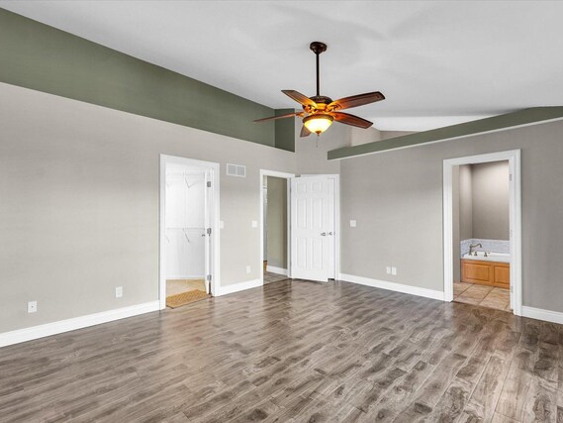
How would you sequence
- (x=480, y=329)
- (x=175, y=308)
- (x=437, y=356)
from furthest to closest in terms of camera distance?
(x=175, y=308) > (x=480, y=329) > (x=437, y=356)

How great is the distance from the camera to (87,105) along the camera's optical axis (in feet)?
12.2

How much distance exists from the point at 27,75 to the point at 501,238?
817cm

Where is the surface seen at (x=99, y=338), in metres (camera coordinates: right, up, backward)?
(-2.03, -1.41, -3.37)

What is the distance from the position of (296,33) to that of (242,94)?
2547 millimetres

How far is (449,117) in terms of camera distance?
17.5 feet

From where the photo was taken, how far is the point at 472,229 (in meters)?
6.68

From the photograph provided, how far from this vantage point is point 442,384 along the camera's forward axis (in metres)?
2.49

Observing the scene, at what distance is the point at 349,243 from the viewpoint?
611cm

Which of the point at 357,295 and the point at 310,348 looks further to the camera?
the point at 357,295

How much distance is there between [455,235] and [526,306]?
192 centimetres

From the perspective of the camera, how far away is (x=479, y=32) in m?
2.58

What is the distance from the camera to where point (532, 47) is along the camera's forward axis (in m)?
2.58

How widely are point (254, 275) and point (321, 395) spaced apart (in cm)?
347

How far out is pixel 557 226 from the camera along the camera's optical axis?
3858 mm

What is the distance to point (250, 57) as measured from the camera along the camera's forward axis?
12.5ft

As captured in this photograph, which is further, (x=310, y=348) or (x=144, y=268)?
(x=144, y=268)

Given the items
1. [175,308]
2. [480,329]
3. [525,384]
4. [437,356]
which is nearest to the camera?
[525,384]

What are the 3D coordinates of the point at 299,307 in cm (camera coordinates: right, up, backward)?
(26, -141, -448)

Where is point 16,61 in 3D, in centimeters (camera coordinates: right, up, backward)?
(-292, 165, -332)

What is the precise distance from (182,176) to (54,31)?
3.20 metres

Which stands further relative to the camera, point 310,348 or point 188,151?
point 188,151

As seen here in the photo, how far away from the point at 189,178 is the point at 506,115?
5.45 m
